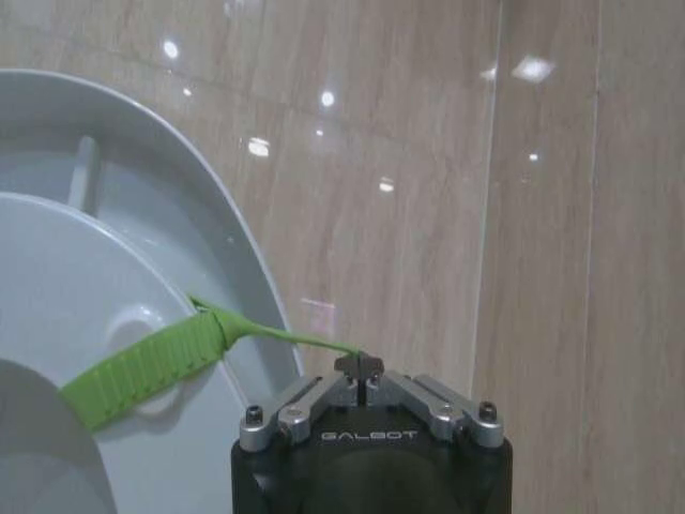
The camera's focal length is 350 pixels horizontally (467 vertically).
Could you estimate how far the point at (x=69, y=286) is from the camera? Roughly is fine.
Measured from the camera, the point at (x=69, y=286) is 18 cm away.
Could you estimate how far the point at (x=162, y=307) is from the camera? Roughly is fine.
Measured from the camera, the point at (x=162, y=307) is 18 cm away.
Could you estimate how far the point at (x=377, y=119) is from the camera? Roughly is fine.
Measured from the camera, the point at (x=377, y=119) is 71 cm away.
Could you estimate how far the point at (x=117, y=31) is from the camera? Roughly is fine.
Measured from the camera, the point at (x=117, y=31) is 66 cm away.
